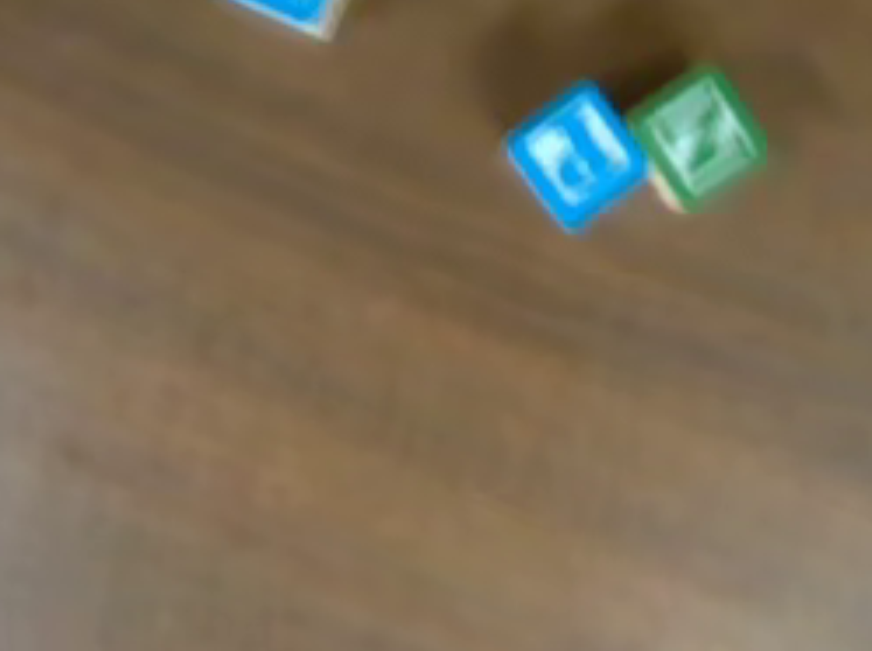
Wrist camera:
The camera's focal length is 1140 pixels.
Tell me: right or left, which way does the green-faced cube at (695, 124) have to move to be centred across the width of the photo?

left

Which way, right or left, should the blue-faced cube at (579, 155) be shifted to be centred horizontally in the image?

left

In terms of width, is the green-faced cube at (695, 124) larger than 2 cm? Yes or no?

yes

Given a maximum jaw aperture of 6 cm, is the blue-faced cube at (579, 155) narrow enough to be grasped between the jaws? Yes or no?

yes

